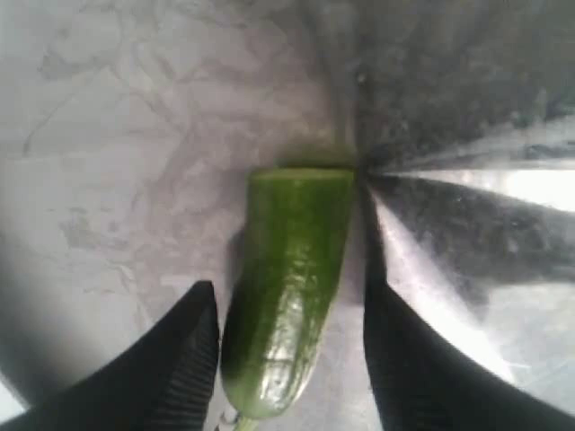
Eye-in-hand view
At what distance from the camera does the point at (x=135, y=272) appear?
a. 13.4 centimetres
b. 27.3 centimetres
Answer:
a
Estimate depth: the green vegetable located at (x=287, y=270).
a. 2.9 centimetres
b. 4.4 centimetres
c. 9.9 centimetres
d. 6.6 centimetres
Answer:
c
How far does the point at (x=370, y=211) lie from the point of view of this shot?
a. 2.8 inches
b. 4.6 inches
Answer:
b
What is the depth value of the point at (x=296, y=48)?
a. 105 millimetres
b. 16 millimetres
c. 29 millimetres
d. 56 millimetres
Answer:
a
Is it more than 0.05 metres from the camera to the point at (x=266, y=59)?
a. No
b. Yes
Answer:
b
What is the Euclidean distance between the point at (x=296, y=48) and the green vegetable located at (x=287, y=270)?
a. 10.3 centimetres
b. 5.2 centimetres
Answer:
b
